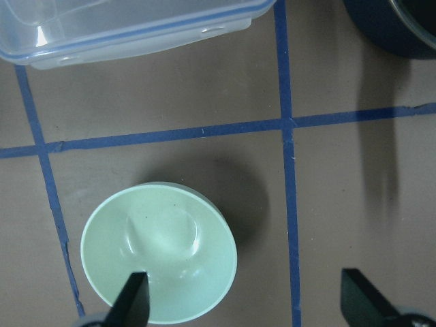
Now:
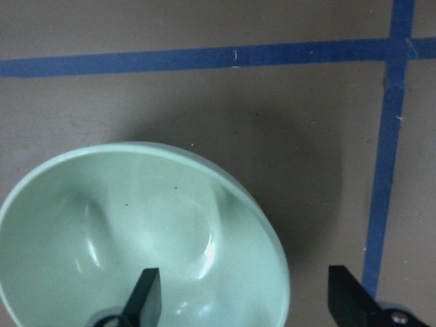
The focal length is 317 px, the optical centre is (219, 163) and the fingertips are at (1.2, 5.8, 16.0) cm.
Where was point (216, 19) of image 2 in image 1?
[191, 114]
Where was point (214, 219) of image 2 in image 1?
[198, 221]
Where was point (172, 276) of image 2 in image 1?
[175, 258]
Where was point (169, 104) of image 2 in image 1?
[168, 158]
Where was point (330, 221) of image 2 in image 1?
[265, 218]
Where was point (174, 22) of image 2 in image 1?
[169, 116]
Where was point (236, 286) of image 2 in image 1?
[212, 258]
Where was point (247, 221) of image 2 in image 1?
[215, 220]
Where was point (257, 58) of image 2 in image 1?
[214, 131]
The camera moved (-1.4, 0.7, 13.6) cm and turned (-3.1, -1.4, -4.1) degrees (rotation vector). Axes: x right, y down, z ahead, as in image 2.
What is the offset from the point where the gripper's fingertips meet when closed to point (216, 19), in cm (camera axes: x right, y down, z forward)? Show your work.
Match in image 1: (191, 114)
Lens distortion: small
Without the rotation = (191, 114) rotated by (3.1, 1.4, 4.1) degrees = (203, 95)
Disparity in y = 95 - 19 = 76 px
Pixels from centre = 95 - 163 = -68 px
Depth = (focal length * move down - pixels from centre * move ahead) / disparity = (317 * 0.7 - (-68) * 13.6) / 76 = (221.9 - (-924.8)) / 76 = 1146.7 / 76 = 15.1 cm
Right of the camera = (x - centre x) * depth / focal length = (216 - 219) * 15.1 / 317 = -0.1 cm
Down from the camera = (y - centre y) * depth / focal length = (19 - 163) * 15.1 / 317 = -6.9 cm
From the fingertips = (right, down, depth) - fingertips = (-0.1, -6.9, 15.1) - (1.2, 5.8, 16.0) = (-1.3, -12.7, -0.9) cm
Between the fingers? no
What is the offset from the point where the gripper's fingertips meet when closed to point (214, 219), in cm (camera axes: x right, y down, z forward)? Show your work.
Match in image 1: (198, 221)
Lens distortion: small
Without the rotation = (198, 221) rotated by (3.1, 1.4, 4.1) degrees = (202, 202)
Disparity in y = 202 - 219 = -17 px
Pixels from centre = 202 - 163 = 39 px
Depth = (focal length * move down - pixels from centre * move ahead) / disparity = (317 * 0.7 - 39 * 13.6) / (-17) = (221.9 - 530.4) / (-17) = -308.5 / (-17) = 18.1 cm
Right of the camera = (x - centre x) * depth / focal length = (214 - 219) * 18.1 / 317 = -0.3 cm
Down from the camera = (y - centre y) * depth / focal length = (219 - 163) * 18.1 / 317 = 3.2 cm
From the fingertips = (right, down, depth) - fingertips = (-0.3, 3.2, 18.1) - (1.2, 5.8, 16.0) = (-1.5, -2.6, 2.1) cm
Between the fingers? no
